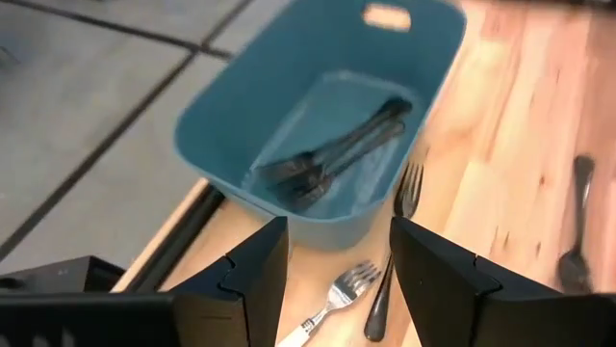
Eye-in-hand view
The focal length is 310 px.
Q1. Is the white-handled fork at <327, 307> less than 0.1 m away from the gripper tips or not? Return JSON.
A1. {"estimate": false}

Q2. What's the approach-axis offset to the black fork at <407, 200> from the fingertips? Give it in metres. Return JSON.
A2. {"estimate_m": 0.196}

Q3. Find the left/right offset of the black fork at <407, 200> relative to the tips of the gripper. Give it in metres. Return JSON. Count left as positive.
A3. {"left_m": -0.088}

